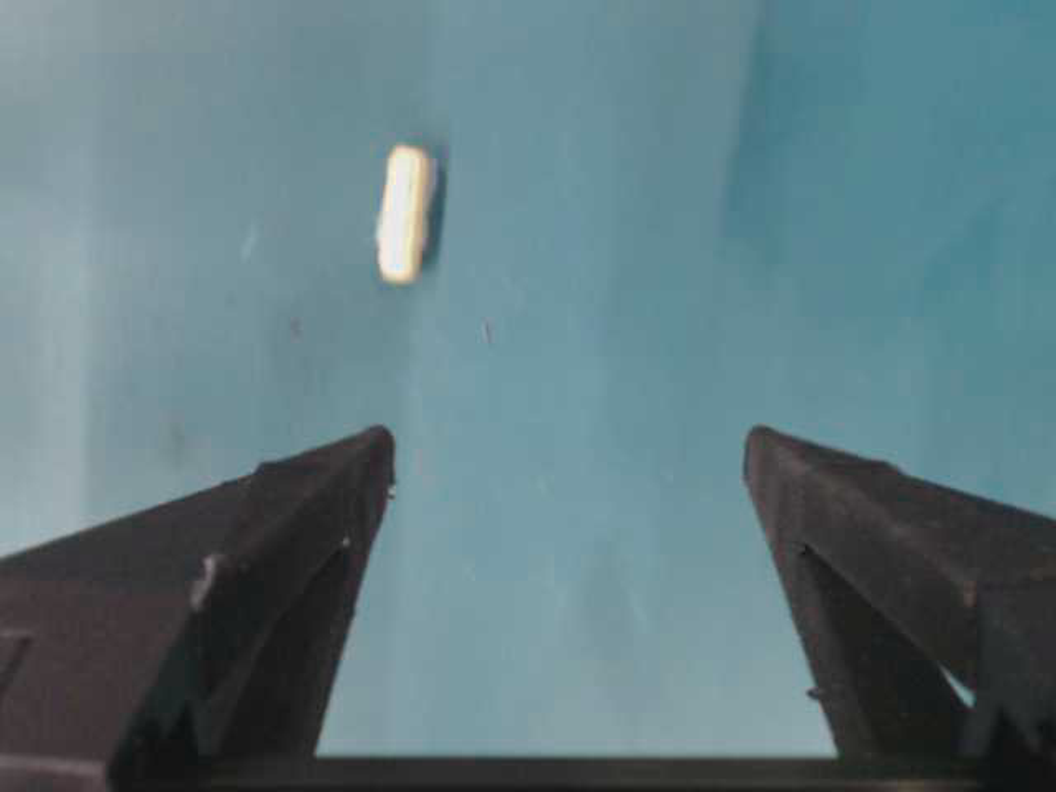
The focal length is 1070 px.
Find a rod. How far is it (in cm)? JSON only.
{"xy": [405, 213], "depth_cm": 22.1}
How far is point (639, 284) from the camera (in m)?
0.224
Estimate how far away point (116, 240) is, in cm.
22.6
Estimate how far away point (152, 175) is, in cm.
22.4
